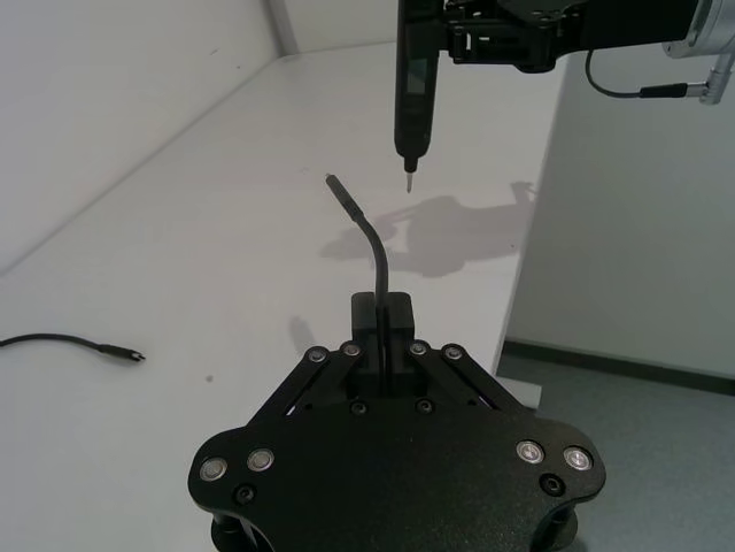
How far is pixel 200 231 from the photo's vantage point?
1.480 ft

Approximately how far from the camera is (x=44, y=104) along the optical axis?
512 millimetres

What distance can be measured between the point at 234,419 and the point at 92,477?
9.1 centimetres

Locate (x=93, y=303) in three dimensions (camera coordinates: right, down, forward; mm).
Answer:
(-242, 23, 398)

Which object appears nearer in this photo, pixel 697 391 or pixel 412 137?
pixel 412 137

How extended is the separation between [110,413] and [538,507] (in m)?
0.304

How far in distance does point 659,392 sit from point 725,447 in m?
0.169

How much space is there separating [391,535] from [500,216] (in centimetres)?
32.3

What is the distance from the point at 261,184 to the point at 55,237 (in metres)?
0.250

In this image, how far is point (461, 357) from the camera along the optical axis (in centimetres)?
14.6

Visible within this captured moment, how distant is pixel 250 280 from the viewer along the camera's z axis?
0.378m

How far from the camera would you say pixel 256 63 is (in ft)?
2.772

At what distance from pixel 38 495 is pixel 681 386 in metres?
1.336

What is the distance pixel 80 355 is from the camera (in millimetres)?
352

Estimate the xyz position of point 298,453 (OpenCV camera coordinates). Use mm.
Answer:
(-16, 40, 102)

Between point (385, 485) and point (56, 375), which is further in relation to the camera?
point (56, 375)

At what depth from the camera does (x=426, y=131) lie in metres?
0.306

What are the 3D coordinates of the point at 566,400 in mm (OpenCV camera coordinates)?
(519, 319, 1163)

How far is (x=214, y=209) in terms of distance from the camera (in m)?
0.477

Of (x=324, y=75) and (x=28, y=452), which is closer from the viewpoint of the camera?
(x=28, y=452)

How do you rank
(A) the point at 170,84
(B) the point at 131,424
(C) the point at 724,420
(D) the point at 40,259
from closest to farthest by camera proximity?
1. (B) the point at 131,424
2. (D) the point at 40,259
3. (A) the point at 170,84
4. (C) the point at 724,420

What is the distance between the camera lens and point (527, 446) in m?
0.103

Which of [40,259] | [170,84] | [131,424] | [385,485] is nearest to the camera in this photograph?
[385,485]
